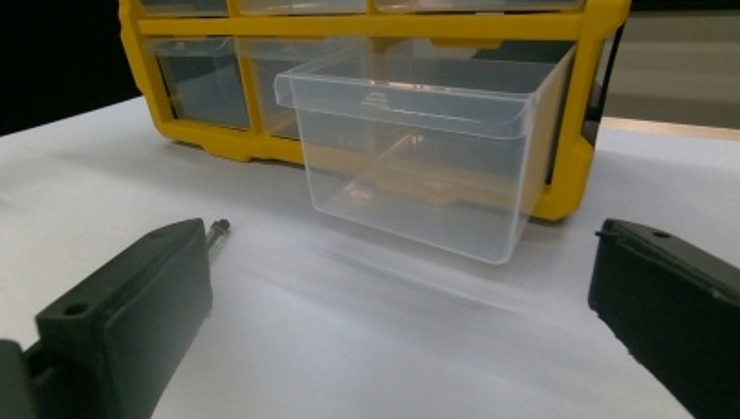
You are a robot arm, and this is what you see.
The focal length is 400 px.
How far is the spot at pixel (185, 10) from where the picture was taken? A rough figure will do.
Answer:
13 in
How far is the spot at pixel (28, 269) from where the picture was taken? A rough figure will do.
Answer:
9 in
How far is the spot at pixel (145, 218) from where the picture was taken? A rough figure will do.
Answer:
11 in
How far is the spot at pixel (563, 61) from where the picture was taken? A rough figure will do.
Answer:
7 in
